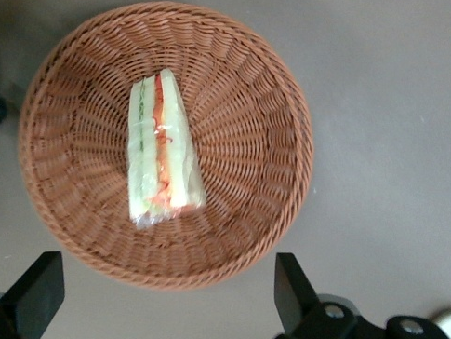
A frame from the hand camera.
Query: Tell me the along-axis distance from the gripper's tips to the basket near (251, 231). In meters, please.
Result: The basket near (251, 231) is 0.210 meters ahead.
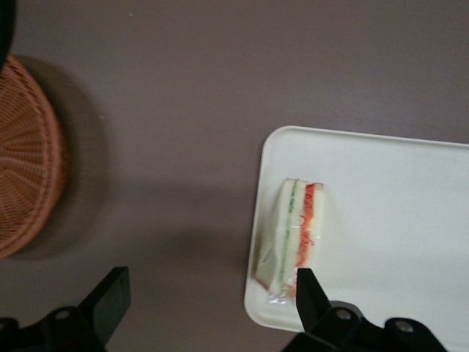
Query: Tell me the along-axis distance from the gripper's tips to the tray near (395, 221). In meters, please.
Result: The tray near (395, 221) is 0.183 meters ahead.
